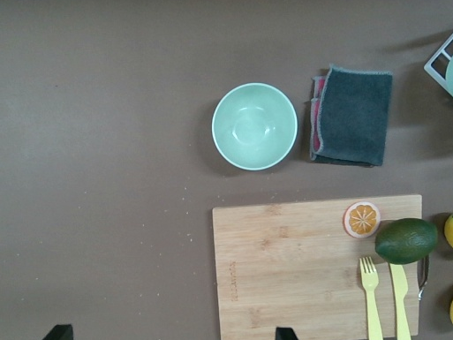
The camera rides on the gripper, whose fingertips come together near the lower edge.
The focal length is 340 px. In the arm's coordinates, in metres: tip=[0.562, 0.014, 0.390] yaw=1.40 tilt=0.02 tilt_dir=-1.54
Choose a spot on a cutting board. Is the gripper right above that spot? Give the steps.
Cutting board: at (287, 257)
Where the gripper would land: (196, 218)
Offset right in the picture ≈ 0.145 m
Offset up in the picture ≈ -0.061 m
Picture right, in the arm's axes = (cos(yaw), sin(yaw)) = (cos(1.40), sin(1.40)) = (0.170, 0.985)
Picture up, in the arm's axes = (-sin(yaw), cos(yaw)) = (-0.985, 0.170)
Move = offset right · picture right + offset up · picture up = 0.145 · (0.170, 0.985) + (-0.061) · (-0.985, 0.170) = (0.085, 0.132) m
Target = tip + move = (0.562, 0.014) + (0.085, 0.132) = (0.647, 0.146) m
Distance to move = √(0.085² + 0.132²) = 0.157 m
Lined up (within 0.02 m)? 0.157 ≥ 0.02, so no
